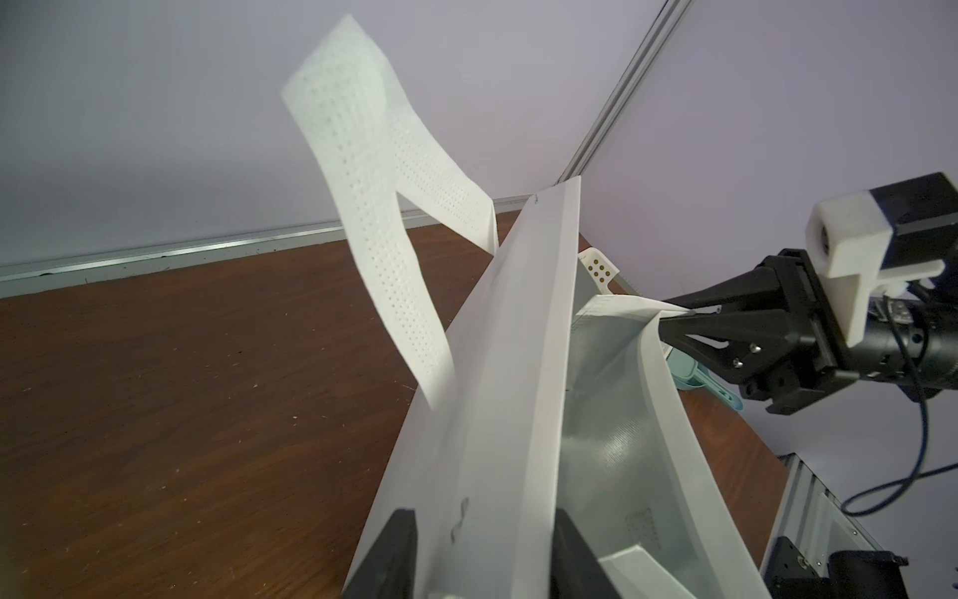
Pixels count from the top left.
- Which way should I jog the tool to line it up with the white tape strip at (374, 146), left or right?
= left
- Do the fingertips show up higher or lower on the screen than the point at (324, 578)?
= higher
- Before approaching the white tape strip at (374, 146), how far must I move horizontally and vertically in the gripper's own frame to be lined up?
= 2.5 centimeters to the left / 8.6 centimeters up
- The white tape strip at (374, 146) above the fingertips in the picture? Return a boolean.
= true
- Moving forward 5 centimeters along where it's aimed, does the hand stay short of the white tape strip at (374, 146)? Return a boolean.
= false
